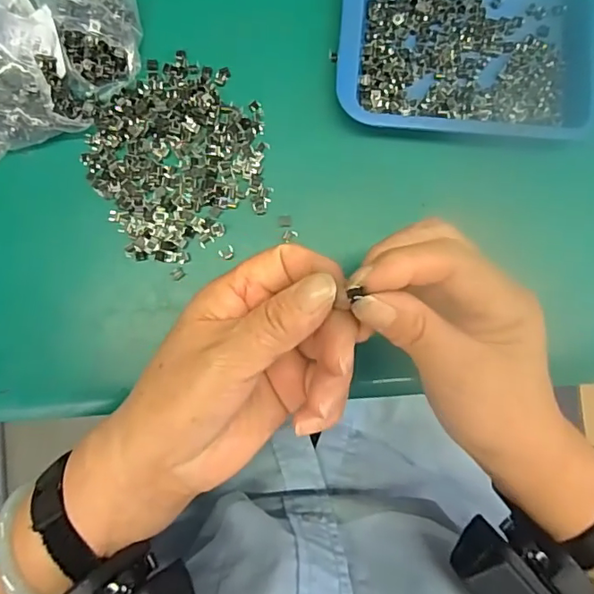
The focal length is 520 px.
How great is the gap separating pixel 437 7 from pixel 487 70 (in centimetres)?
5.3

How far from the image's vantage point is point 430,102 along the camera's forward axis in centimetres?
31.6

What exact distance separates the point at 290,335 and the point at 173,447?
67 mm

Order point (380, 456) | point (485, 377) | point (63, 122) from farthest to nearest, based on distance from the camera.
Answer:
point (380, 456) > point (63, 122) > point (485, 377)

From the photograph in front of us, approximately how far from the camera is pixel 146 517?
0.246 meters

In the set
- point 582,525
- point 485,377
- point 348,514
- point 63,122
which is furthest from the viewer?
point 348,514

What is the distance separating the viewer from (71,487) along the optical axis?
245mm

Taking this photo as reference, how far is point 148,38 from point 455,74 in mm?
200

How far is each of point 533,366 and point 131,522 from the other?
0.619 feet

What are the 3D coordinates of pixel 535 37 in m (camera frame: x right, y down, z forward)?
(0.151, -0.167, 0.320)

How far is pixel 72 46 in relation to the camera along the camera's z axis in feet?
0.981

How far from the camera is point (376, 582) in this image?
0.956 ft

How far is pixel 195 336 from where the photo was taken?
0.226 meters

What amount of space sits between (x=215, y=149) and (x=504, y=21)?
0.203 metres

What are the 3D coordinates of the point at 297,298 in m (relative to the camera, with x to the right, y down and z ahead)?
(0.000, -0.001, 0.221)

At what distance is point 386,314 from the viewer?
21.9 cm

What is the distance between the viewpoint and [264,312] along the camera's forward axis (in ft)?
0.730

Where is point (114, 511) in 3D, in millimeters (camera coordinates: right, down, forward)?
(-81, 92, 241)

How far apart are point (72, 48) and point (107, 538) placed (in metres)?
0.272

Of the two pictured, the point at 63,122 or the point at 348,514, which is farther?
the point at 348,514

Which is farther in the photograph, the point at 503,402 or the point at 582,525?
the point at 582,525

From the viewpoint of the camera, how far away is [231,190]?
0.317 meters
